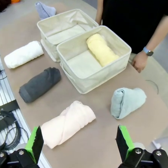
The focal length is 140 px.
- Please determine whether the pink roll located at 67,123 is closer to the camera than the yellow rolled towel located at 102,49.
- yes
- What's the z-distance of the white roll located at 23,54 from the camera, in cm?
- 65.5 centimeters, roughly.
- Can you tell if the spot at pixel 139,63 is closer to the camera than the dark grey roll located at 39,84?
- no
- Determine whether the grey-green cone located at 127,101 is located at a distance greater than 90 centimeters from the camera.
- no
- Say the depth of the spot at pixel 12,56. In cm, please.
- Estimated at 63.9 centimeters.
